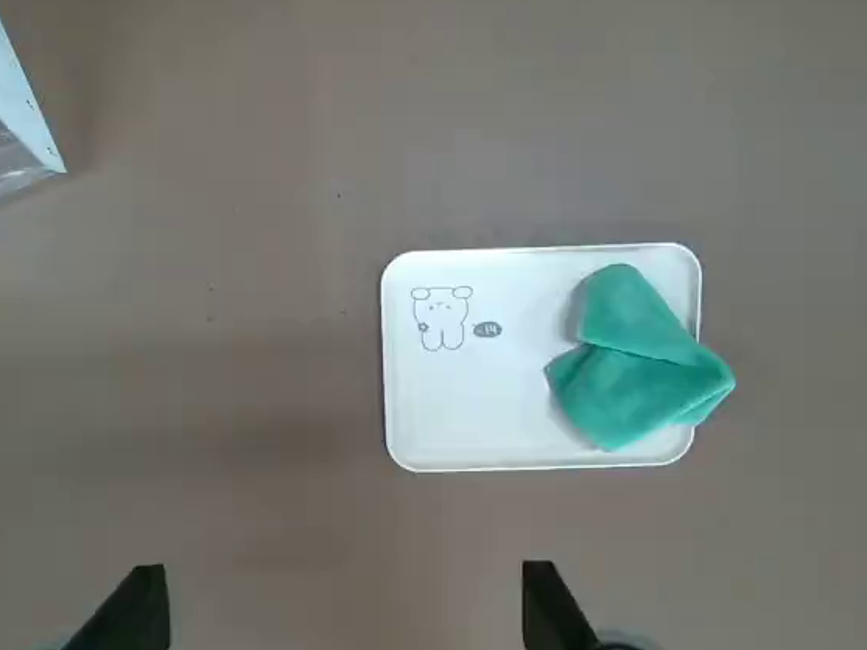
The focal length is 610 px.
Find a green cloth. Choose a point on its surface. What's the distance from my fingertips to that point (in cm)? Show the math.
Where the fingertips would meet: pixel (350, 566), depth ~ 15.6 cm
Green cloth: pixel (640, 359), depth ~ 55.4 cm
Ahead = object depth - fingertip depth = 55.4 - 15.6 = 39.8 cm
Right of the fingertips ~ 24.5 cm
Down from the fingertips ~ -5.1 cm
Total distance = sqrt(ahead**2 + right**2 + down**2) = sqrt(39.8**2 + 24.5**2 + (-5.1)**2) = 47.0 cm
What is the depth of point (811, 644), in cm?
63.2
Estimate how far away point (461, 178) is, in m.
0.571
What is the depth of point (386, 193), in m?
0.575
